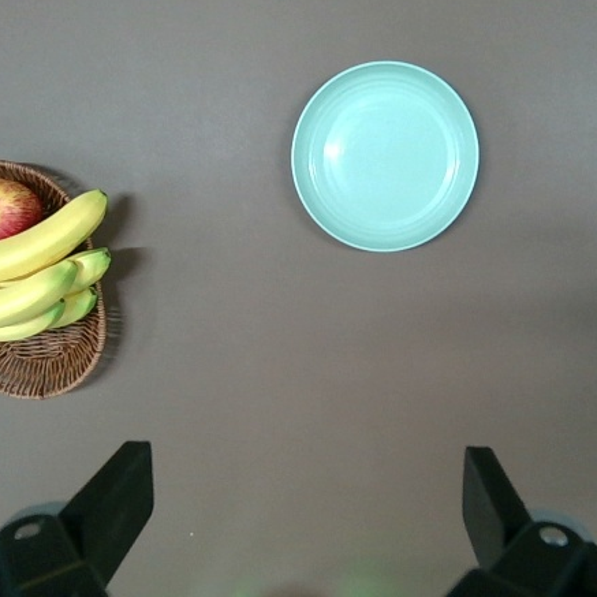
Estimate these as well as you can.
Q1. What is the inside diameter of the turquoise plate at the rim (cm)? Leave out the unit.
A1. 18.6

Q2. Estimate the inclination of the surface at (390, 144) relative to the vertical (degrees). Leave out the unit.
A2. 89

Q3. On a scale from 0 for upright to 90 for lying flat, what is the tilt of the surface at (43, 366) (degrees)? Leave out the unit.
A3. 68

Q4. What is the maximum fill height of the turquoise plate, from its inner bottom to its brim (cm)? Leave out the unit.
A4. 1.4

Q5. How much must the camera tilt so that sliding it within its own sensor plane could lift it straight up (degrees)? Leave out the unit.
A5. 75

